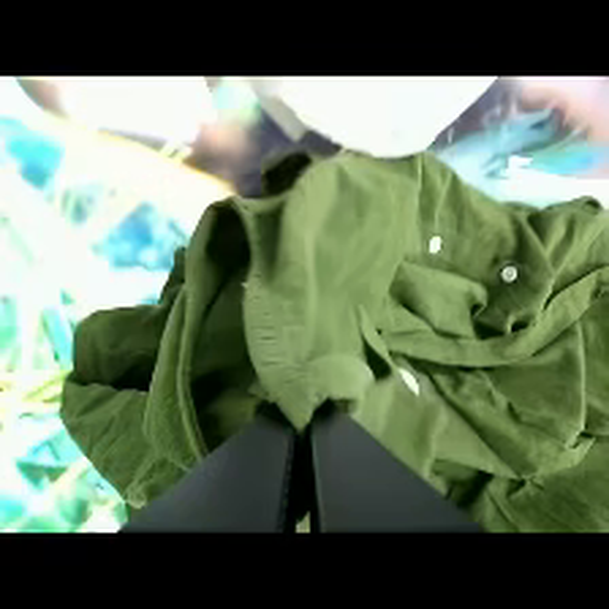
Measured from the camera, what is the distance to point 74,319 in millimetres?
429

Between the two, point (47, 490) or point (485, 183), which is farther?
point (485, 183)

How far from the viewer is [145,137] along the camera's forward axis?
0.453 meters

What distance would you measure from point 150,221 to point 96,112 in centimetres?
8.0

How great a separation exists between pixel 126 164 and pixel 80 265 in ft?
0.251

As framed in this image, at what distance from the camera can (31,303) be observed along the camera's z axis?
0.421 metres

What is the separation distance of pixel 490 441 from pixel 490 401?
0.033 meters

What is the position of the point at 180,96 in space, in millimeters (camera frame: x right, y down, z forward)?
(-73, -155, 464)

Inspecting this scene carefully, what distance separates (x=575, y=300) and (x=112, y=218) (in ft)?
1.316

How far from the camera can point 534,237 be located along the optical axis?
55.2cm

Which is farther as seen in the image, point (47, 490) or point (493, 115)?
point (493, 115)

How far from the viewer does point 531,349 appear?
55.1 centimetres

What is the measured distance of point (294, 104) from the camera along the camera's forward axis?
0.443 metres

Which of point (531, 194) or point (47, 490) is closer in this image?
point (47, 490)

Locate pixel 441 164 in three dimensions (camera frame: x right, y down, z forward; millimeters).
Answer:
(130, -124, 537)

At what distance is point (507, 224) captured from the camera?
557 mm

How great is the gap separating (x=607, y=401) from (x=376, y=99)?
1.177ft

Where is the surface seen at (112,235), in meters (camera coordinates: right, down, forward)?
(-0.116, -0.054, 0.441)

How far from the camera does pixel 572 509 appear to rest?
553 mm

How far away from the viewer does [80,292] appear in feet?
1.422

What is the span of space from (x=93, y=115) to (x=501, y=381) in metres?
0.379
